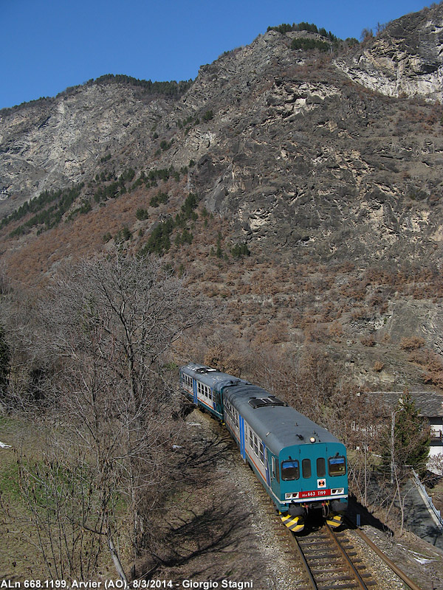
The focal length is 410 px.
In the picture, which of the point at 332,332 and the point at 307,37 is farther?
the point at 307,37

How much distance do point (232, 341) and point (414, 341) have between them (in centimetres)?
1515

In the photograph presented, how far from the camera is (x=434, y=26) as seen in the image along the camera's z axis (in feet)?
217

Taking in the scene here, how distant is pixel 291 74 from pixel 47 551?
67543mm

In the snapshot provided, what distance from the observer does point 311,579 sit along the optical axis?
24.9ft

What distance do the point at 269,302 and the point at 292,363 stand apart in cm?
1640

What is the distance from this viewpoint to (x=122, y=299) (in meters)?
14.6

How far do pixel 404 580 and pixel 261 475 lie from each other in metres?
4.32

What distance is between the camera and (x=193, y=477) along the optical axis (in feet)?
47.1

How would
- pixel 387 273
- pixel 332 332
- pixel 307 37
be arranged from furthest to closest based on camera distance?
pixel 307 37, pixel 387 273, pixel 332 332

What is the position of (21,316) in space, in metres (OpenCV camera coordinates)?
(-13.72, 1.45, 27.94)

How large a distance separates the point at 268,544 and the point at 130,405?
4701 mm

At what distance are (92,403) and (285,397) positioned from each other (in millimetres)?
16346

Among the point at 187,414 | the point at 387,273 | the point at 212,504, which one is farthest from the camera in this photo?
the point at 387,273

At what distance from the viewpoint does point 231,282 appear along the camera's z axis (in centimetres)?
4731

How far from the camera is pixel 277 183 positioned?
53500 millimetres

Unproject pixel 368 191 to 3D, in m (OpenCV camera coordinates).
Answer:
(17.97, -12.65, 49.59)

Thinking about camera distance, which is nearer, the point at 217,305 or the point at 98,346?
the point at 98,346

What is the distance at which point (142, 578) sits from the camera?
8.66 metres

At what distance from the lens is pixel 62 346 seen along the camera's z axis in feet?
48.8

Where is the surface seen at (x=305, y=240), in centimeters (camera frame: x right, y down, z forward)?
(1038, -681, 5038)

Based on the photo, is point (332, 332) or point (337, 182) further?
point (337, 182)

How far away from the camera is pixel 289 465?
9398 mm
